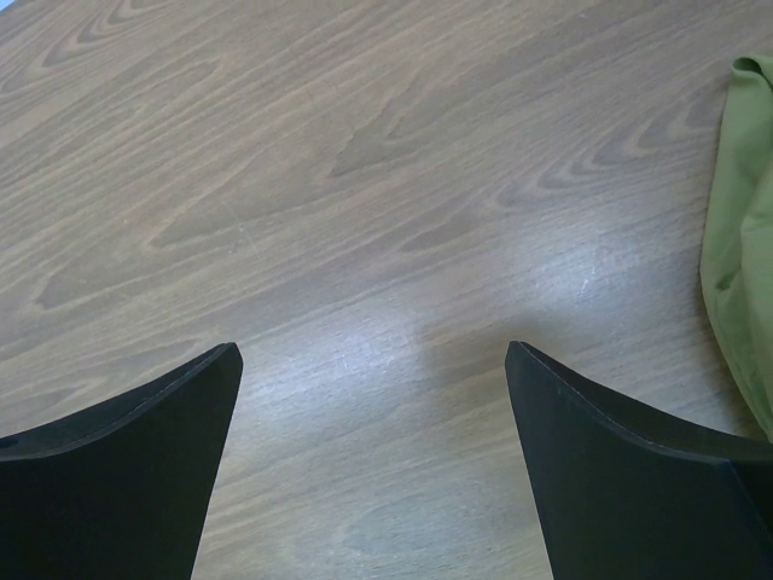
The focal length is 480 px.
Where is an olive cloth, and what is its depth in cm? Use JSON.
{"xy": [747, 319], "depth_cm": 18.2}
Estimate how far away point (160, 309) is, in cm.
30.9
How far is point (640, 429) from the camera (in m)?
0.079
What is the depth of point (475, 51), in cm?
26.0
